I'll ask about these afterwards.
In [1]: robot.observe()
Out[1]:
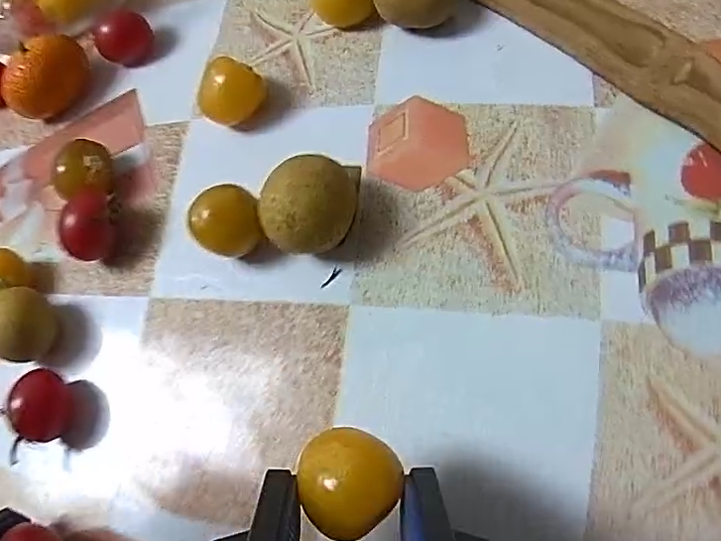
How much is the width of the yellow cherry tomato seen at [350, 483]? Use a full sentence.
Measured across, the yellow cherry tomato seen at [350, 483] comes to 21 millimeters.
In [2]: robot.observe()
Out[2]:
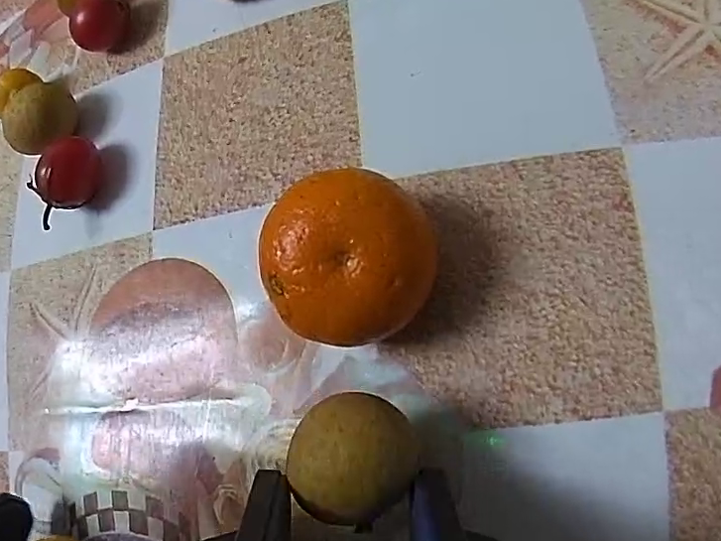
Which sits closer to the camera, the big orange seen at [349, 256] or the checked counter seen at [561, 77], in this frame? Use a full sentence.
Comparing the big orange seen at [349, 256] and the checked counter seen at [561, 77], the smaller distance from the camera belongs to the big orange.
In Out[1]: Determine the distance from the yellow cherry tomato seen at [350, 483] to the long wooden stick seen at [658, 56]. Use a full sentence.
From the yellow cherry tomato seen at [350, 483] to the long wooden stick seen at [658, 56] it is 143 millimeters.
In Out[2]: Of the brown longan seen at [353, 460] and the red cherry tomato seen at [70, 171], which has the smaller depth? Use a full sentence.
In the comparison between the brown longan seen at [353, 460] and the red cherry tomato seen at [70, 171], the closer to the camera is the brown longan.
